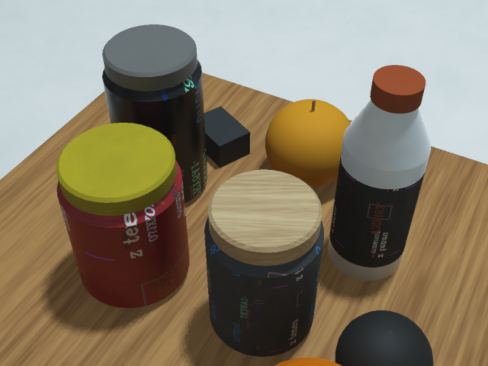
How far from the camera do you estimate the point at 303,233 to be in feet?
1.14

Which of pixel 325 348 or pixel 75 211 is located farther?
pixel 325 348

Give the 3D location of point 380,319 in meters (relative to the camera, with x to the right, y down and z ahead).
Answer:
(0.079, 0.078, 0.372)

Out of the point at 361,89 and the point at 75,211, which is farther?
the point at 361,89

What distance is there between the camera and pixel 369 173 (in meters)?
0.39

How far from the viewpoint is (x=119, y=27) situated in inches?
27.74

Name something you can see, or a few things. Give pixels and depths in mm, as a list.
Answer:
- block [225,137]: 533 mm

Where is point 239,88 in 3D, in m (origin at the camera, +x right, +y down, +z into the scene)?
(-0.004, -0.092, 0.624)

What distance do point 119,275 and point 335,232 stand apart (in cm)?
15.0

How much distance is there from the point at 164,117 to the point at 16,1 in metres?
0.40

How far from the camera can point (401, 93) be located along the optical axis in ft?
1.19

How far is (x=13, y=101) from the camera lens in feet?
2.00

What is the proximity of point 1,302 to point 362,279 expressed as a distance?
0.827 feet

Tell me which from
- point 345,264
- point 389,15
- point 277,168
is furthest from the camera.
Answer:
point 389,15

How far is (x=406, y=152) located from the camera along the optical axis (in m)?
0.38

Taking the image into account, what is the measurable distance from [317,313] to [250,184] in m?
0.12

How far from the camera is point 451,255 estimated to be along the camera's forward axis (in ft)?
1.56

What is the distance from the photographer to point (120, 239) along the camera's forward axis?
1.265 feet
